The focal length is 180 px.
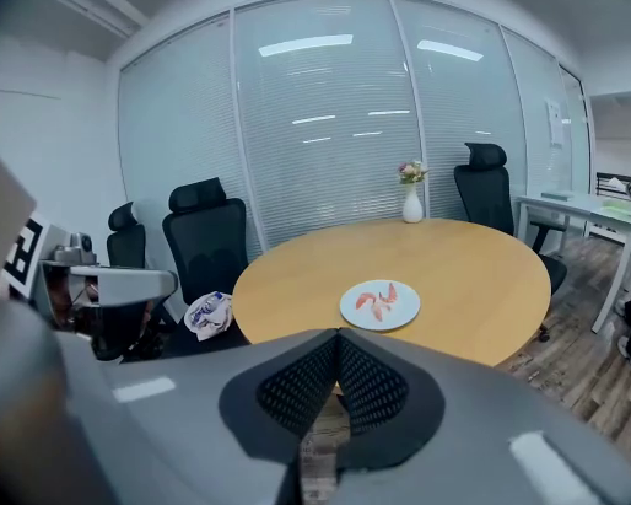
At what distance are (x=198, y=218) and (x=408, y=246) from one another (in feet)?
3.615

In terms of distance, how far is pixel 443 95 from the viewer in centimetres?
77.6

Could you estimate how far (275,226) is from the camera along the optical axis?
3.800ft

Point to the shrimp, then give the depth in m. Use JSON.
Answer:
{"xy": [366, 297], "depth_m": 0.364}

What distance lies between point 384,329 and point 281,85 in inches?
50.98

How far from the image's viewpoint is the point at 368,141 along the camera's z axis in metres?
0.944

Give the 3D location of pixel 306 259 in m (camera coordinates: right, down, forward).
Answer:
(-0.032, 0.026, 0.647)

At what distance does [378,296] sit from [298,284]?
21.7 centimetres

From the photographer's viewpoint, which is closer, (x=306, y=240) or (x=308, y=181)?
(x=306, y=240)

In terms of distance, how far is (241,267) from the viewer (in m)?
1.069

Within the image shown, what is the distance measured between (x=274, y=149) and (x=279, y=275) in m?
0.812

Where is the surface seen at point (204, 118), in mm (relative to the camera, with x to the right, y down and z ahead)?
(-734, -827, 931)

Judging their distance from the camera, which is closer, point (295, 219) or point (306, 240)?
point (306, 240)

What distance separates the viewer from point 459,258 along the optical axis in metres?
0.420

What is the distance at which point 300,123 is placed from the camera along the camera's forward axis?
3.063ft

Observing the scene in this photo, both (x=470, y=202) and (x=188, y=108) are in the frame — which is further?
(x=188, y=108)

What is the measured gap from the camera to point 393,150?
37.35 inches

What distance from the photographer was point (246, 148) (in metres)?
0.998
